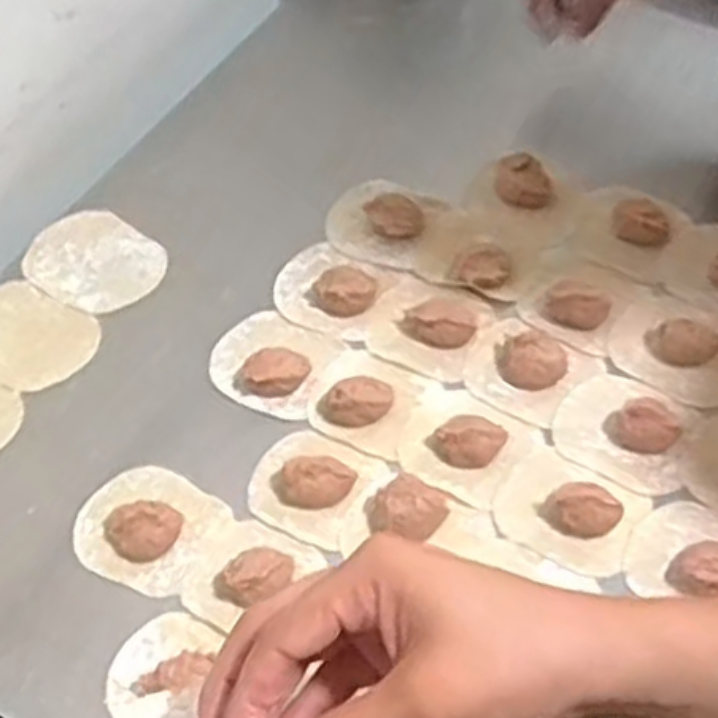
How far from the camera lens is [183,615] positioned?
58.1 centimetres

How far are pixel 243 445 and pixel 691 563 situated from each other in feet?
0.908

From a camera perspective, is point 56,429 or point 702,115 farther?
point 702,115

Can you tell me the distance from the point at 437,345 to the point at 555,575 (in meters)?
0.172

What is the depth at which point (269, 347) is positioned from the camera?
688 mm

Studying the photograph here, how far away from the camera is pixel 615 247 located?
2.358 ft

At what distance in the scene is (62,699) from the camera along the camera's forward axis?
555 mm

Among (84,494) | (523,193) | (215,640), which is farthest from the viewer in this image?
(523,193)

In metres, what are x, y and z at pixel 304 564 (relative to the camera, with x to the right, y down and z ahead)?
(-0.032, 0.121, 0.595)

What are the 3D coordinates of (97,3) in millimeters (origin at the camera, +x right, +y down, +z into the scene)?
(-191, -258, 793)

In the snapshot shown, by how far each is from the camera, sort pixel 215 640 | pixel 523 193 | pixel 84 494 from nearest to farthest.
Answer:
pixel 215 640 → pixel 84 494 → pixel 523 193

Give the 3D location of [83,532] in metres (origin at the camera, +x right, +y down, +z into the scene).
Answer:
(-0.163, 0.105, 0.615)

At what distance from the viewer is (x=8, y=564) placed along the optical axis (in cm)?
60.5

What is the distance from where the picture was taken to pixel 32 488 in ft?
2.077

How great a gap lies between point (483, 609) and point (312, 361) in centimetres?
38.9

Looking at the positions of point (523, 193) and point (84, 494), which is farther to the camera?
point (523, 193)

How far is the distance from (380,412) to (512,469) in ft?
0.294

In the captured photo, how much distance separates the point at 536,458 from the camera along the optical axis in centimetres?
62.8

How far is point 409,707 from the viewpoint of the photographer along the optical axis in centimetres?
29.8

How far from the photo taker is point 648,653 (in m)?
0.307

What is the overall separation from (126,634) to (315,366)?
0.685 ft

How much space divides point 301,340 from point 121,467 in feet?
0.466

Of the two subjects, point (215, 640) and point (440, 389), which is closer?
point (215, 640)
